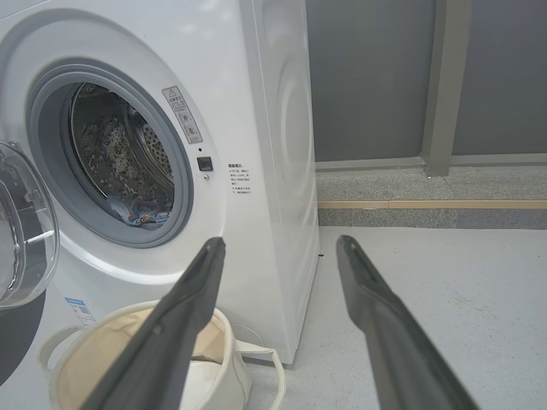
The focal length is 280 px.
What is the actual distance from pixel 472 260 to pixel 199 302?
1.083 m

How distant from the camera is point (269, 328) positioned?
0.580m

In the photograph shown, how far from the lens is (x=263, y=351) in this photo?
502 millimetres

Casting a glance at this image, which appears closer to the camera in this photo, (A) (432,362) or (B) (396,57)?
(A) (432,362)

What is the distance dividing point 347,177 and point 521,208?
671mm

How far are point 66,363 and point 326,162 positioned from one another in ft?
4.169

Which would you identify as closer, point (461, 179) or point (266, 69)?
point (266, 69)

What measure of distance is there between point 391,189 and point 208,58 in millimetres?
989

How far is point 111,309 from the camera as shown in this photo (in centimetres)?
71.7

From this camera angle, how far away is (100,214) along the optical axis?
65.2 cm

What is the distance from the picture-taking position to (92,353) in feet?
1.773

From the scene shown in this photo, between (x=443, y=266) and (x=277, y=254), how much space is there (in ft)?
2.256

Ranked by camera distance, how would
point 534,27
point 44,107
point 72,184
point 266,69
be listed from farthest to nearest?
point 534,27 > point 72,184 > point 44,107 > point 266,69

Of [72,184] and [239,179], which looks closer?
[239,179]

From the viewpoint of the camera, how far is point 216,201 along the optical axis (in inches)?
19.59

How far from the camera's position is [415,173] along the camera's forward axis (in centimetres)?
127.4

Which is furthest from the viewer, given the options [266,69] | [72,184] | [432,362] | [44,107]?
[72,184]

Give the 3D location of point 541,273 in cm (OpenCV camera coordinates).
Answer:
(82.9, 21.0, 80.1)

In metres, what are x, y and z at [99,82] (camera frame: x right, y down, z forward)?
(-0.278, -0.196, 0.466)

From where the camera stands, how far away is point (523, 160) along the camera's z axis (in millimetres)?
1225

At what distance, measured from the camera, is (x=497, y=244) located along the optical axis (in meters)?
0.958

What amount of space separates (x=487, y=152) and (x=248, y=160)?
134.4cm

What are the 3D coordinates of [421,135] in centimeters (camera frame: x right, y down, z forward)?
(69.5, -32.5, 131.2)
